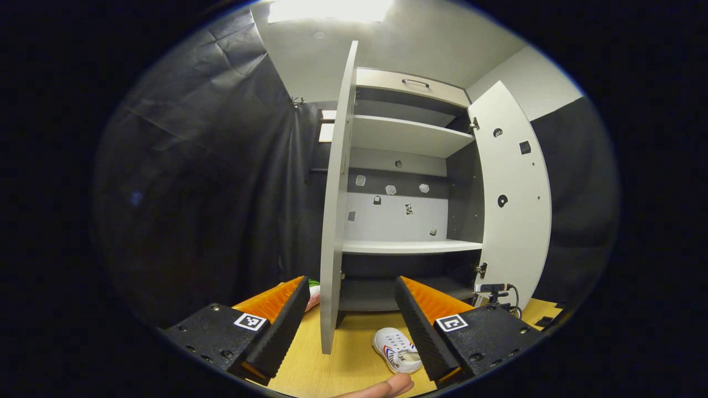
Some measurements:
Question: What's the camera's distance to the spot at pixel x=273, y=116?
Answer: 75.4 centimeters or so.

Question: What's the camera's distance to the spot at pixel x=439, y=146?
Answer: 63.4 centimeters or so.

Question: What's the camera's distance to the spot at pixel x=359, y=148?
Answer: 74.3 centimeters or so.

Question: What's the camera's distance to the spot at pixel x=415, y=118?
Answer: 66.7 centimeters or so.

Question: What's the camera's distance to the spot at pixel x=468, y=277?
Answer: 47.7 centimeters or so.

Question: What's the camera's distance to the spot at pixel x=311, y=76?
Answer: 104.5 centimeters or so.

